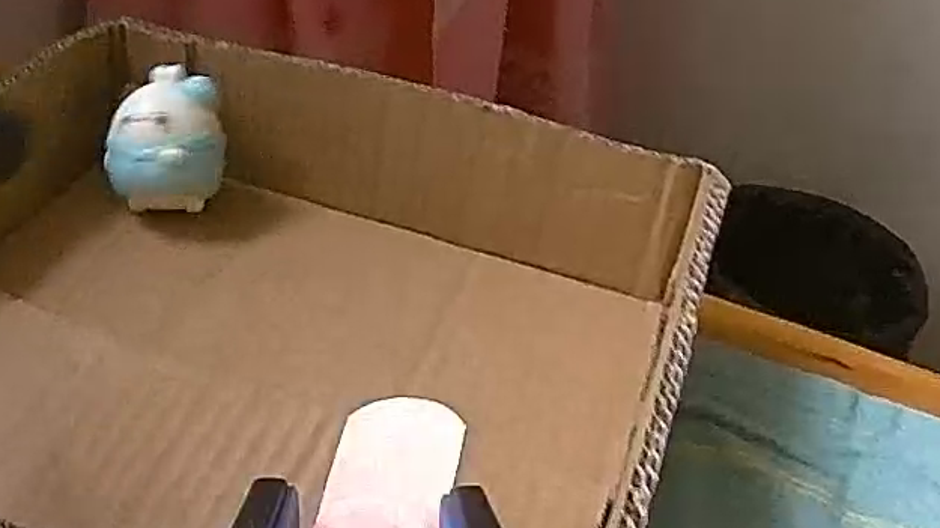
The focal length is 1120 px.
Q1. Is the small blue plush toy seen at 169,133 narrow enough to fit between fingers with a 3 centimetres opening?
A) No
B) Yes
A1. A) No

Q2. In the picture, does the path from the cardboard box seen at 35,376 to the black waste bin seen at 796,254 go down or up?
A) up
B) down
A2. A) up

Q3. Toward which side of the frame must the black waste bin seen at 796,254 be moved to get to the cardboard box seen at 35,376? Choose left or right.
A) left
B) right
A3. A) left

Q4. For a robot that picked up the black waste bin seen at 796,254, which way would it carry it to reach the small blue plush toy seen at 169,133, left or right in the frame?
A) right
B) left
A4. B) left

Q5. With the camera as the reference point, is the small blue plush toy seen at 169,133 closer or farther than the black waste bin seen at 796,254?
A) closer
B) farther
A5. A) closer

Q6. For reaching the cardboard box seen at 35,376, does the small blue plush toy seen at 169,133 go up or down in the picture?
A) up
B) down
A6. B) down

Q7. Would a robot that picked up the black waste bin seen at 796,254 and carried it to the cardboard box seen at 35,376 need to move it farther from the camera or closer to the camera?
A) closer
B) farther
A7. A) closer

